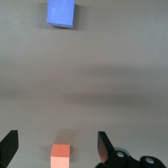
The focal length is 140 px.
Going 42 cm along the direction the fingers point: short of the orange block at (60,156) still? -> No.
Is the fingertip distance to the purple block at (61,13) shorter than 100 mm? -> No.
